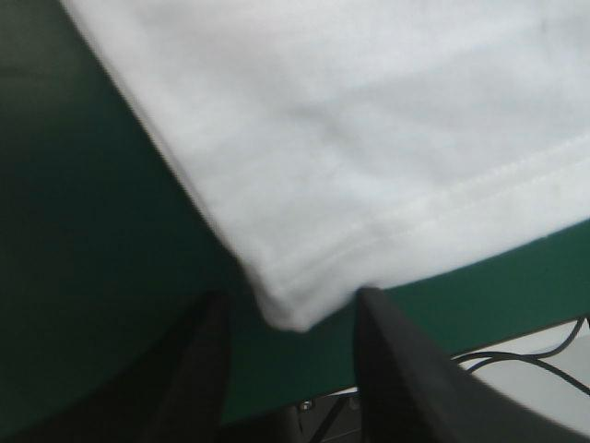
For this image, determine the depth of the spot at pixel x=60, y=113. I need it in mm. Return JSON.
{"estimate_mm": 84}
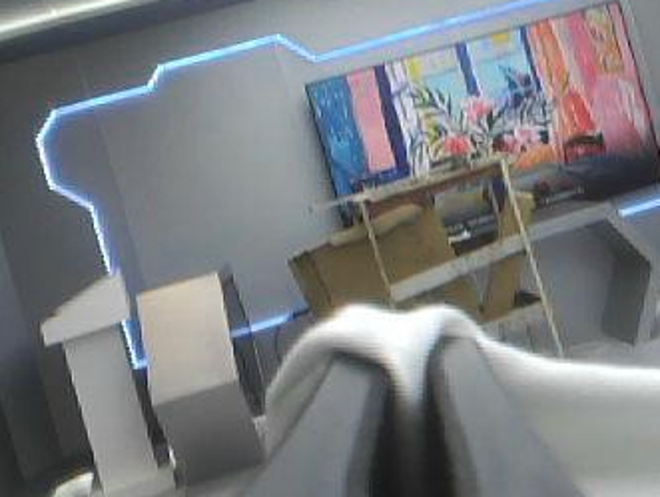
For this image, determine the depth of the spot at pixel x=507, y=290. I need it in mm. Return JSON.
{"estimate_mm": 4908}
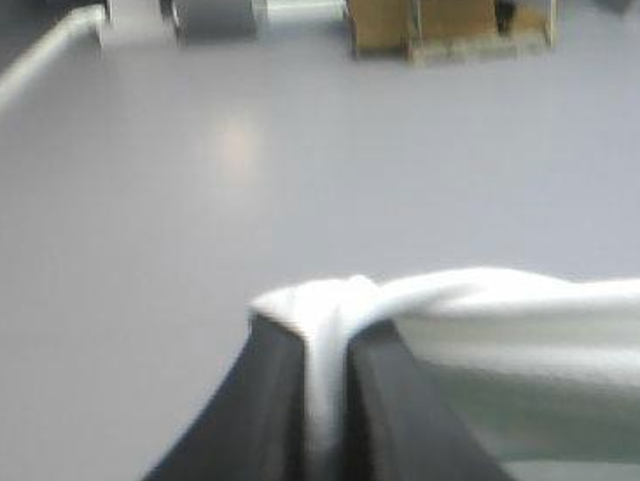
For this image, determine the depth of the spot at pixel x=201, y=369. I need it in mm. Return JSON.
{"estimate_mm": 2180}
